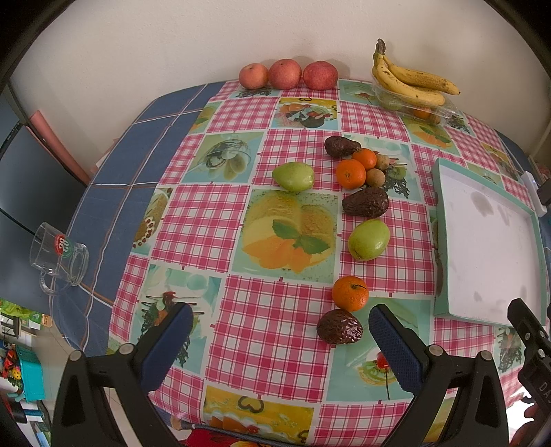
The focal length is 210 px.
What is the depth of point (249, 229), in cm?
25.7
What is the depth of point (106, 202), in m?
0.33
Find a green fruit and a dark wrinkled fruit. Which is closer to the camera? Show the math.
Green fruit: at (368, 241), depth ≈ 19.9 cm
Dark wrinkled fruit: at (339, 326), depth ≈ 17.5 cm
Compare the depths: 17.5 < 19.9
Closer to the camera: dark wrinkled fruit
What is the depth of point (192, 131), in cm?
36.1
